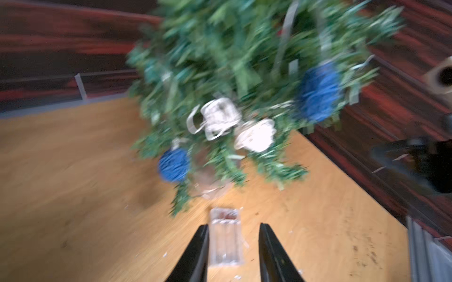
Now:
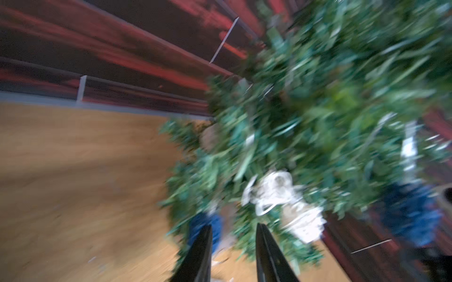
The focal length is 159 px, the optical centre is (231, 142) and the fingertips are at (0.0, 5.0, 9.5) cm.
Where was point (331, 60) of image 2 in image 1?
out of view
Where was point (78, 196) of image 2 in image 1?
[104, 168]
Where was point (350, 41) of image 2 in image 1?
out of view
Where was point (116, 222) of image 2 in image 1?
[137, 181]
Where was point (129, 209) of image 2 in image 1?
[144, 170]
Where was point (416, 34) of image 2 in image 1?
out of view
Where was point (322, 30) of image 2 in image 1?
out of view
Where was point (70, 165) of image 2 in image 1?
[93, 148]
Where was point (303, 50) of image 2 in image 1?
out of view
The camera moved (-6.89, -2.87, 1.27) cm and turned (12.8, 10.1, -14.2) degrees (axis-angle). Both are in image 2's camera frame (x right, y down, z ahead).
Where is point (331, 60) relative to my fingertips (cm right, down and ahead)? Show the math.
Match in image 1: out of view, so can't triangulate
Estimated depth ≈ 10.9 cm
Right of the camera ≈ 6.9 cm
Down from the camera ≈ -5.3 cm
From the fingertips = (right, down, depth) - fingertips = (6.9, -5.3, 10.9) - (0.0, 5.0, 9.5) = (6.9, -10.3, 1.4) cm
Between the fingers? no
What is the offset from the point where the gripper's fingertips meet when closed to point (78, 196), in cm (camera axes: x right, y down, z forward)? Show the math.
Match in image 1: (104, 168)
Lens distortion: small
Corrected for the turn = (104, 168) rotated by (-12.8, -10.1, 14.2) degrees = (34, 170)
Parallax in x = 34 - 78 = -44 px
Pixels from centre = 34 - 231 = -197 px
Depth = (focal length * move right - pixels from centre * move ahead) / parallax = (159 * (-6.89) - (-197) * 1.27) / (-44) = (-1095.51 - (-250.19)) / (-44) = -845.32 / (-44) = 19.2 cm
Right of the camera ≈ -18.7 cm
Down from the camera ≈ 6.1 cm
From the fingertips = (right, down, depth) - fingertips = (-18.7, 6.1, 19.2) - (0.0, 5.0, 9.5) = (-18.7, 1.1, 9.7) cm
Between the fingers? no
